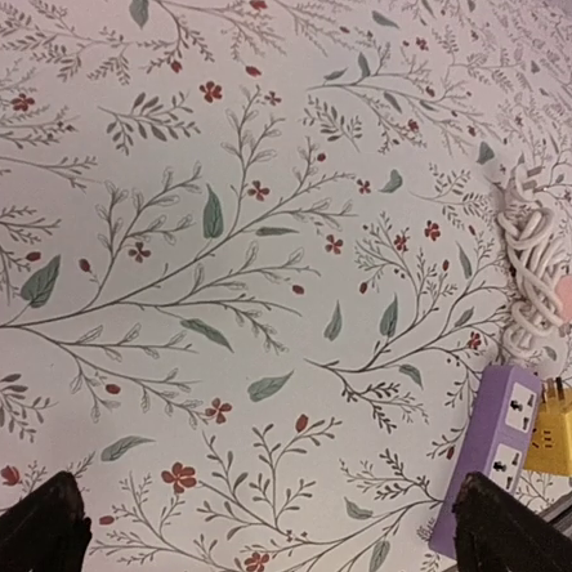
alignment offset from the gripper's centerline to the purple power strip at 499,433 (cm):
right: 17.3 and down: 13.8
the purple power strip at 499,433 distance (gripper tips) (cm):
26.7
